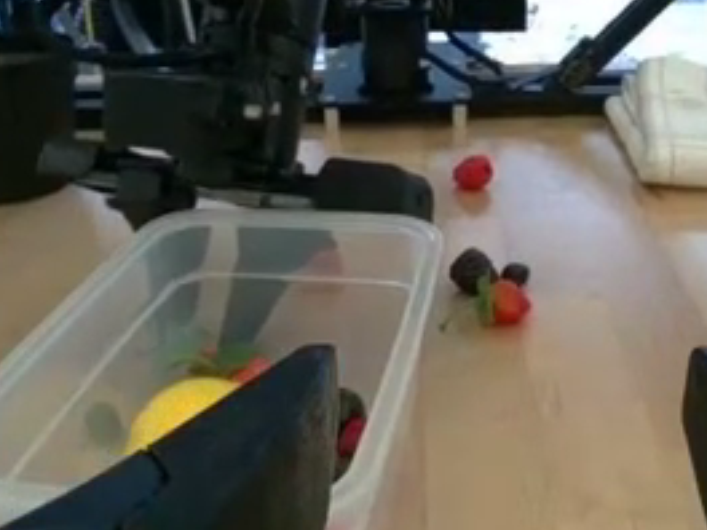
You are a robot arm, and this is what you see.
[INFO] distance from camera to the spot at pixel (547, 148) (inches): 25.5
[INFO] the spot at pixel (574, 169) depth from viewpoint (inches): 23.8
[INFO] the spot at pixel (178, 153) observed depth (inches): 15.3
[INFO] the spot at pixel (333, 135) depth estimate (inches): 27.4
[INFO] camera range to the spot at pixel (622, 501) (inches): 12.3
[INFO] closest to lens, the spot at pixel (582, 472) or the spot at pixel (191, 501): spot at pixel (191, 501)
